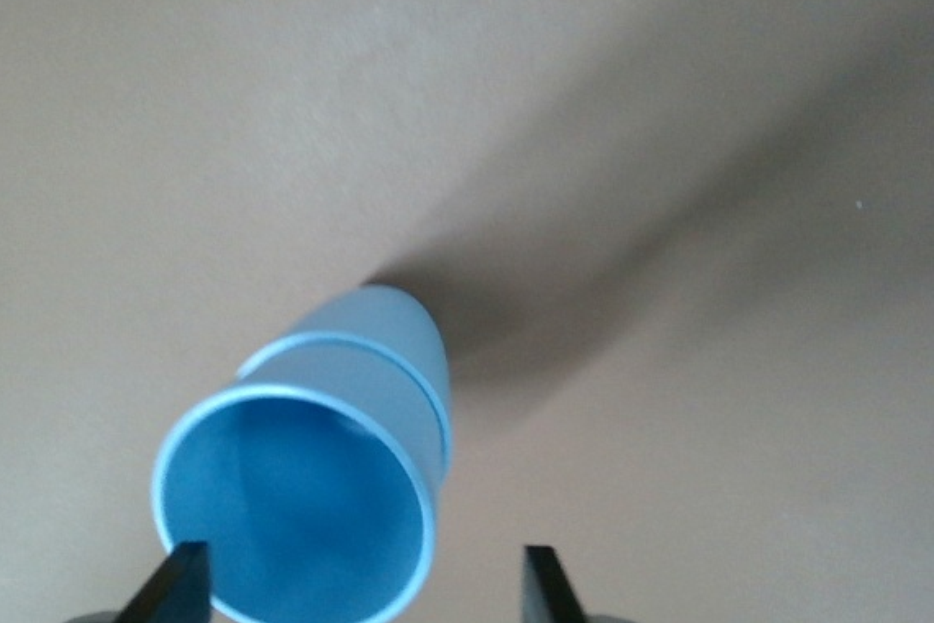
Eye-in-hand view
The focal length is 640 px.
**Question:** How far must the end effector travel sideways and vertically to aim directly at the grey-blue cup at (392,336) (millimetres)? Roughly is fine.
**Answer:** 4 mm right / 55 mm up.

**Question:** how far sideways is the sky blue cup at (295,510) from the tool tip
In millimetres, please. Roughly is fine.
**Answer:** 28 mm left.

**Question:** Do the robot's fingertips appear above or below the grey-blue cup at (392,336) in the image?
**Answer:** Below.

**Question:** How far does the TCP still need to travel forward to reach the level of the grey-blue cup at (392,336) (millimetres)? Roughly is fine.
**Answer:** 53 mm.

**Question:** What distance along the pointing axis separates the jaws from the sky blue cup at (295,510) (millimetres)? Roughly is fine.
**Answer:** 47 mm.

